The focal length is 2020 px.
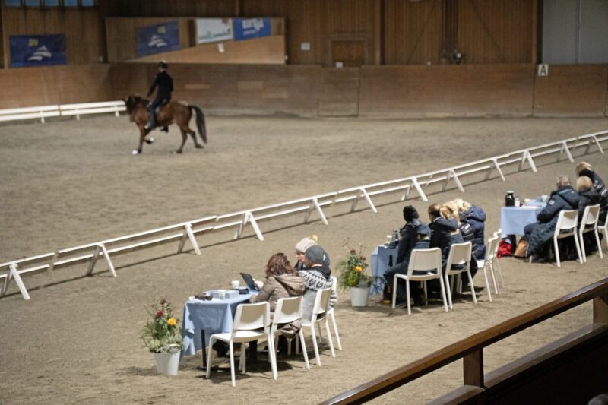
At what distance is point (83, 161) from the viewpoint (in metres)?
39.6

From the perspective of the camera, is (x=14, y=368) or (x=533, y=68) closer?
(x=14, y=368)

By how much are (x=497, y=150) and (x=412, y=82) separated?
47.0 ft

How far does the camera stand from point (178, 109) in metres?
42.9

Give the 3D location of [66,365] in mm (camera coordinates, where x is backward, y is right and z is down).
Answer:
(-15914, -1872, 1282)

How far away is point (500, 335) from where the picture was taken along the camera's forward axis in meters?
8.16

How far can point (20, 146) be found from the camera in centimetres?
4484

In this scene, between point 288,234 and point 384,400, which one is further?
point 288,234

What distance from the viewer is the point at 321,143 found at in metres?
43.9

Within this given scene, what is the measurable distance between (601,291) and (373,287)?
34.3ft

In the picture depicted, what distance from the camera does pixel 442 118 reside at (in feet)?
176

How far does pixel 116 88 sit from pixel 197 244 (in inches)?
1502

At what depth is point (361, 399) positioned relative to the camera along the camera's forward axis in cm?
682

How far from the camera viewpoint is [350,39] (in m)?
58.7

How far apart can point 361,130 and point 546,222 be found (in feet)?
88.0

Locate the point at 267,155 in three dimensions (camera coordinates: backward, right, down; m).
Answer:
(-40.41, -0.74, -0.94)

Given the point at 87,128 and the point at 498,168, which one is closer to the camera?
the point at 498,168

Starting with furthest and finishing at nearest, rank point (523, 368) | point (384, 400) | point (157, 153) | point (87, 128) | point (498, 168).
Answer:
point (87, 128)
point (157, 153)
point (498, 168)
point (384, 400)
point (523, 368)

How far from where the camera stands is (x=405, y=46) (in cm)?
5794

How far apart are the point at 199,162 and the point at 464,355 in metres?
31.4

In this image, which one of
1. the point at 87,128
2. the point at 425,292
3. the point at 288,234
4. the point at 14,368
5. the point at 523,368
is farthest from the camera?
the point at 87,128

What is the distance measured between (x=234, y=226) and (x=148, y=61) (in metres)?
35.9

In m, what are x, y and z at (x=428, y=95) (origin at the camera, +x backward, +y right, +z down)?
(-54.16, 3.33, -2.87)
